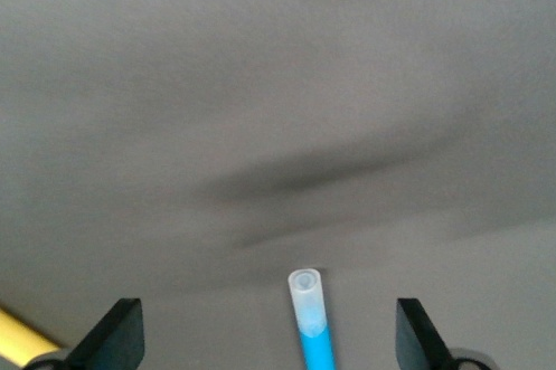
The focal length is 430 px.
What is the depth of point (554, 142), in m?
0.175
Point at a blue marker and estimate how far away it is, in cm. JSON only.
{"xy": [304, 282], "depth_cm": 20.8}
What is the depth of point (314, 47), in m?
0.151
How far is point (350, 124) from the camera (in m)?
0.167
